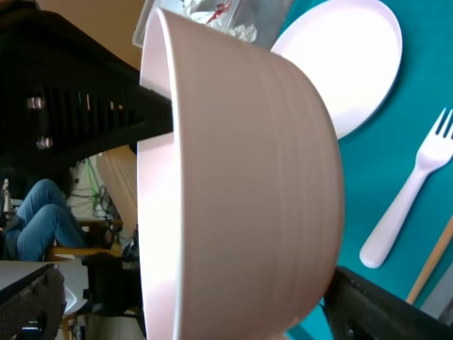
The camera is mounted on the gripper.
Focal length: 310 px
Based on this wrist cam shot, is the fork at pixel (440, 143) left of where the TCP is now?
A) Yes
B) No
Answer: B
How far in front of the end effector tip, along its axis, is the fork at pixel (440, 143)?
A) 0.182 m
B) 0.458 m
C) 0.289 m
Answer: A
